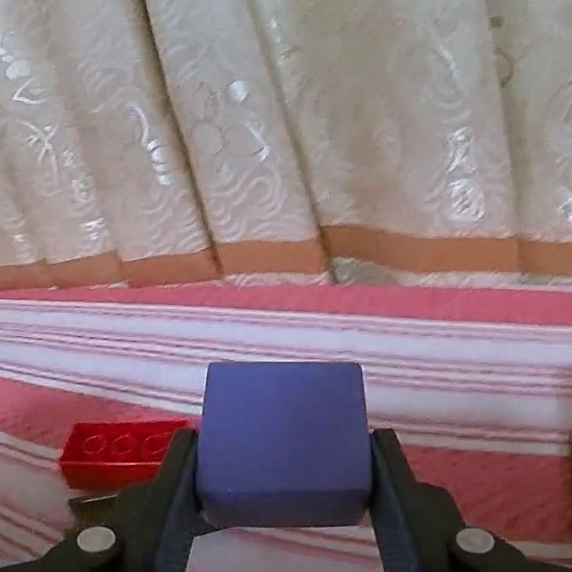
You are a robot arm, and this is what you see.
Would the purple block go between two walls 7 cm apart?
=> Yes
